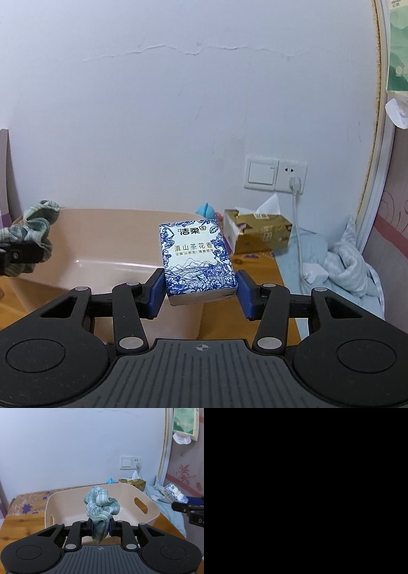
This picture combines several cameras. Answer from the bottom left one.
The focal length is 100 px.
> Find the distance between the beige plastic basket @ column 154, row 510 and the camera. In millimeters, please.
About 272 millimeters
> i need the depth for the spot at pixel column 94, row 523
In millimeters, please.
About 119 millimeters
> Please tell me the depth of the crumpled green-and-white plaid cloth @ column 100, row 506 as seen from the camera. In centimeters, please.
About 14.0 centimeters
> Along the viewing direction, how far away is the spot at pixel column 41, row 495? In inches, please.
About 19.7 inches
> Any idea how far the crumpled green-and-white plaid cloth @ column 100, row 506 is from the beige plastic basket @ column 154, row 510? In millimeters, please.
About 207 millimeters
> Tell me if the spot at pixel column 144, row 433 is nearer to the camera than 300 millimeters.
Nope
